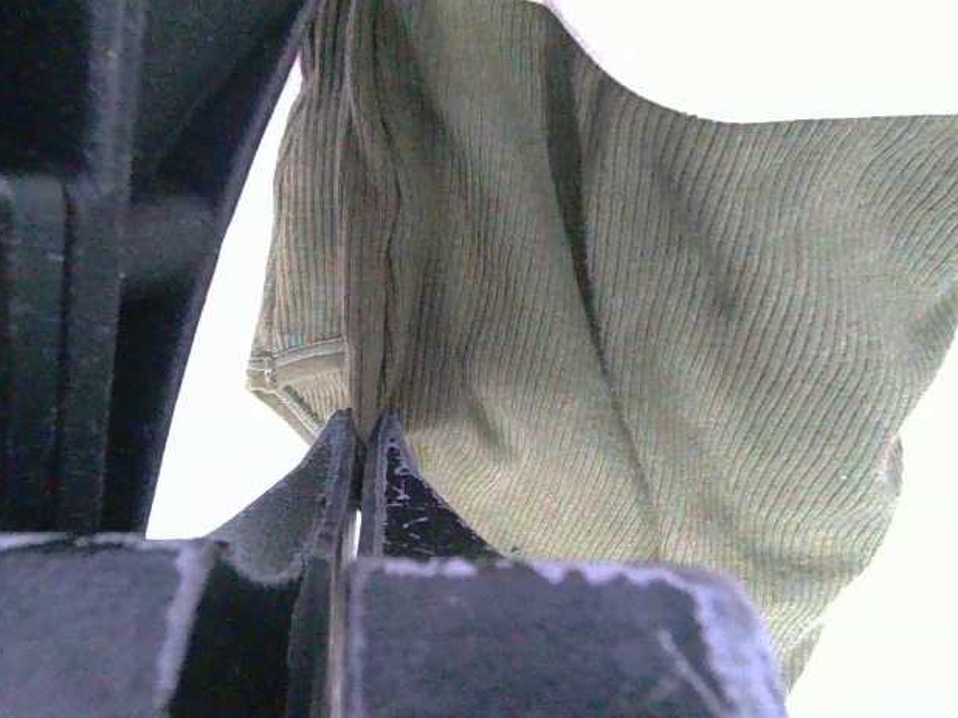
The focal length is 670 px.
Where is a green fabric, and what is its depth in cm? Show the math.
Location: (634, 290)
Edges: (288, 127), (918, 396)
Apparent span = sqrt((918 - 288)^2 + (396 - 127)^2) = 685 px
True span ≈ 14.2 cm
Distance = focal length * true span / apparent span = 670 * 14.2 / 685 = 13.9 cm
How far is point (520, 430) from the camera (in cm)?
16.7
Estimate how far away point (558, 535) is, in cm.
18.5
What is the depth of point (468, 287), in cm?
15.8
